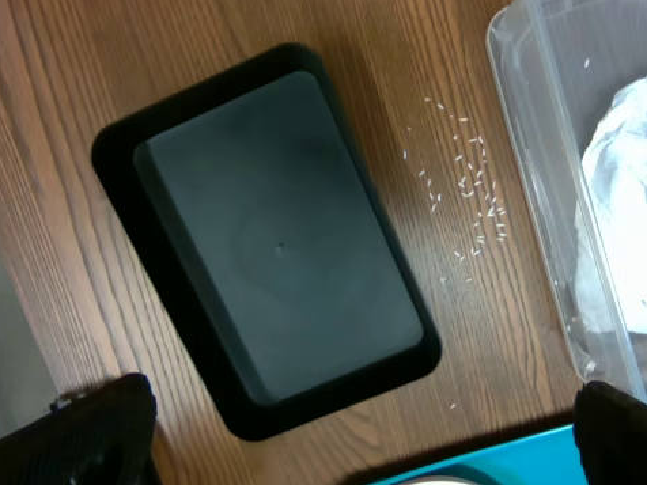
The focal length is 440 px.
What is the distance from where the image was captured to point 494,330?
1.209ft

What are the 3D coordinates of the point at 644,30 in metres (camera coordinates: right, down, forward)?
(0.249, -0.165, 0.317)

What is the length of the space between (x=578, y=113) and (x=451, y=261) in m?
0.154

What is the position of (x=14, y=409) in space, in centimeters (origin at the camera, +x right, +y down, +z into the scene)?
(-87.0, 47.3, 133.1)

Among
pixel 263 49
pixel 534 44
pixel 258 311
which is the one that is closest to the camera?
pixel 534 44

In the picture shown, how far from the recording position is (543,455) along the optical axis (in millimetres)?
379

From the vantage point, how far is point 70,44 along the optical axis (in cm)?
37.3

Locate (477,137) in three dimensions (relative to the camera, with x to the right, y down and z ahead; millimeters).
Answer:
(125, -85, 346)

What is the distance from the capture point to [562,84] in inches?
12.87

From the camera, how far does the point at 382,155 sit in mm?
357

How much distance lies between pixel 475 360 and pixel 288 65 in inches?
11.44

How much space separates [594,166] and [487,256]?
0.353 feet

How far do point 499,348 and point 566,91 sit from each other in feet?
0.716

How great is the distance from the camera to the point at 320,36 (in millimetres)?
349

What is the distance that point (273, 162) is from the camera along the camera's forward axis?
14.43 inches

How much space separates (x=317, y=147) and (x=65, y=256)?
23.7 cm

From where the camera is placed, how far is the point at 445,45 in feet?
1.112

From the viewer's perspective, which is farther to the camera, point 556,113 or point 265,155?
point 265,155

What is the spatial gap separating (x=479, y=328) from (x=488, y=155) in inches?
5.76

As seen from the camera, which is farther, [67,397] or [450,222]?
[67,397]

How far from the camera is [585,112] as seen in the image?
329 mm

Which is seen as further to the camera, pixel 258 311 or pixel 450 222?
pixel 258 311

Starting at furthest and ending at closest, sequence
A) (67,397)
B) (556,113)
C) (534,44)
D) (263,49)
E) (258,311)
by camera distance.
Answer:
(67,397) → (258,311) → (263,49) → (534,44) → (556,113)
